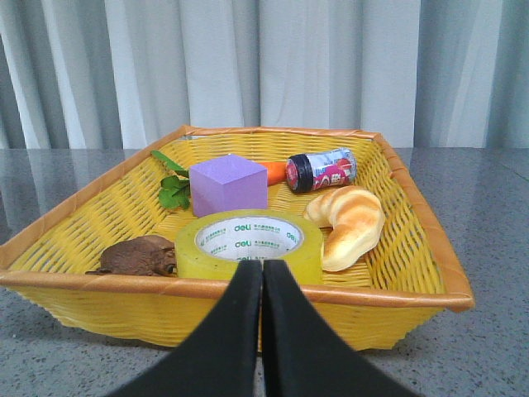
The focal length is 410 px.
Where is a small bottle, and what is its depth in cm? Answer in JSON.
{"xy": [321, 169], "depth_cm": 49.0}
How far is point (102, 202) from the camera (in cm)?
35.6
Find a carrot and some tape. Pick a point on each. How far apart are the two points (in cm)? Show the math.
Carrot: at (276, 171), depth ≈ 52.3 cm
Tape: at (249, 246), depth ≈ 34.5 cm
Difference across the image ≈ 7.7 cm
Depth difference = 52.3 - 34.5 = 17.8 cm
Straight-line distance = √(difference across the image² + depth difference²) = √(7.7² + 17.8²) = 19.4 cm
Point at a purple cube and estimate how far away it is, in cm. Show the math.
Position in the image: (228, 185)
Edges: (190, 188), (266, 179)
Apparent size = √((266 - 190)² + (188 - 179)²) = 77 px
True size ≈ 8.1 cm
Distance = focal length · true size / apparent size = 410 · 8.1 / 77 = 43.1 cm
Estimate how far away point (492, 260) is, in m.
0.374
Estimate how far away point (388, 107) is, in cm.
69.9
